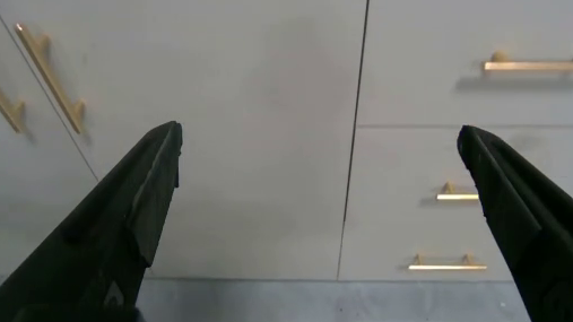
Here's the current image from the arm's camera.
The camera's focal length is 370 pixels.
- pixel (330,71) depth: 42.7 centimeters
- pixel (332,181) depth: 58.5 centimeters
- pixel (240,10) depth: 37.0 centimeters
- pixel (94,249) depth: 7.7 centimeters
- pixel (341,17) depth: 37.5 centimeters
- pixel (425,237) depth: 69.3 centimeters
